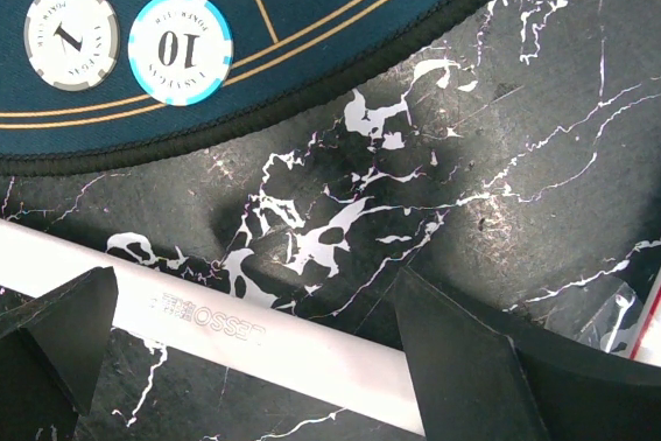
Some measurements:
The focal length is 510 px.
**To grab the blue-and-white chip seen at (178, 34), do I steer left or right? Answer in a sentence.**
Relative to the end effector, the blue-and-white chip seen at (178, 34) falls on the left.

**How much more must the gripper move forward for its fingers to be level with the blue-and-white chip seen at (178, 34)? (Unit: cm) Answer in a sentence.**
The approach-axis offset between the TCP and the blue-and-white chip seen at (178, 34) is 8.6 centimeters.

